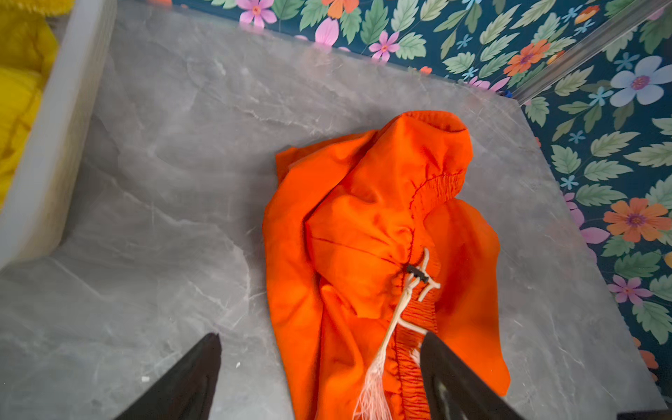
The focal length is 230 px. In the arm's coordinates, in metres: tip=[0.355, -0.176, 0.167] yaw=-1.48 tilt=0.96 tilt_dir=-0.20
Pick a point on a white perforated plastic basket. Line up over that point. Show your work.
White perforated plastic basket: pixel (80, 53)
Where the gripper would land: (259, 337)
Error right in the picture ≈ -0.146 m
Error up in the picture ≈ 0.159 m
Picture right, in the arm's axes = (cos(yaw), sin(yaw)) = (cos(-1.48), sin(-1.48)) = (0.091, -0.996)
Picture up, in the arm's axes = (-sin(yaw), cos(yaw)) = (0.996, 0.091)
Move = error right × picture right + error up × picture up = -0.146 × (0.091, -0.996) + 0.159 × (0.996, 0.091) = (0.145, 0.160) m
Target = tip + move = (0.355, -0.176) + (0.145, 0.160) = (0.500, -0.016) m
Length of the move = √(0.145² + 0.160²) = 0.216 m
Already lined up (within 0.02 m)? 0.216 ≥ 0.02, so no
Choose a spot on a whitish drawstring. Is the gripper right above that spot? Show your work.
Whitish drawstring: pixel (369, 398)
Where the gripper would land: (259, 337)
Error right in the picture ≈ 0.093 m
Error up in the picture ≈ -0.046 m
Picture right, in the arm's axes = (cos(yaw), sin(yaw)) = (cos(-1.48), sin(-1.48)) = (0.091, -0.996)
Picture up, in the arm's axes = (-sin(yaw), cos(yaw)) = (0.996, 0.091)
Move = error right × picture right + error up × picture up = 0.093 × (0.091, -0.996) + (-0.046) × (0.996, 0.091) = (-0.037, -0.097) m
Target = tip + move = (0.355, -0.176) + (-0.037, -0.097) = (0.318, -0.273) m
Length of the move = √((-0.037)² + (-0.097)²) = 0.104 m
Lined up (within 0.02 m)? 0.104 ≥ 0.02, so no
